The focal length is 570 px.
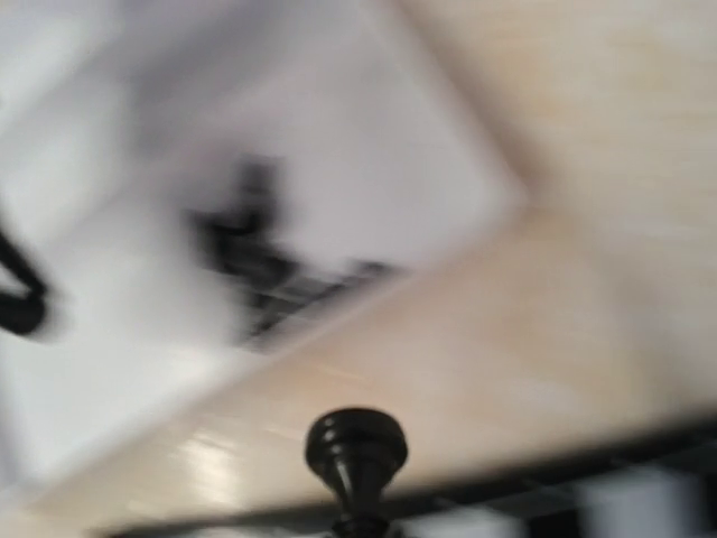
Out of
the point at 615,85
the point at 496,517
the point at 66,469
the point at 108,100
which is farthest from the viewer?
the point at 108,100

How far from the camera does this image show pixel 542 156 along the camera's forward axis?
0.226 meters

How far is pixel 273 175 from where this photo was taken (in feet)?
0.820

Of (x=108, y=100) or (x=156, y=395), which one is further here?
(x=108, y=100)

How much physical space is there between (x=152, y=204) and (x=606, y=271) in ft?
0.665

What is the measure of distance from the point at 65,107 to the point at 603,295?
0.929 feet

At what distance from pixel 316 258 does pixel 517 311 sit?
8.4 cm

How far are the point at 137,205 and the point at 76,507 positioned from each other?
0.147 metres

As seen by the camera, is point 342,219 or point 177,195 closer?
point 342,219

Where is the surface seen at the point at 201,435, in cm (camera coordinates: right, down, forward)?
(-6.5, 7.1, 23.7)

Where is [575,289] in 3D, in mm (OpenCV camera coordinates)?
(87, 8, 215)

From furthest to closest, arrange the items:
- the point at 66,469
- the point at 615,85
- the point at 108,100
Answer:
the point at 108,100, the point at 66,469, the point at 615,85

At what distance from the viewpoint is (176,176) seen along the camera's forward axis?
0.858 feet

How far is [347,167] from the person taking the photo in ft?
0.796

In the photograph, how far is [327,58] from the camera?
10.08 inches

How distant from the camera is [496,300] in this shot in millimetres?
221

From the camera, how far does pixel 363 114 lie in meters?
0.246

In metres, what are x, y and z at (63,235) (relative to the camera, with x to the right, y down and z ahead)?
(-0.147, -0.017, 0.271)

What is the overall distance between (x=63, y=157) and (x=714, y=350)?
31.8cm

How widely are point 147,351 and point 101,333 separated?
0.028 m

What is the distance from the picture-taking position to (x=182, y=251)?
25.3cm

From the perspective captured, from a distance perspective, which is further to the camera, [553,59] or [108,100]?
[108,100]

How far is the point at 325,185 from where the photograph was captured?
0.798 feet
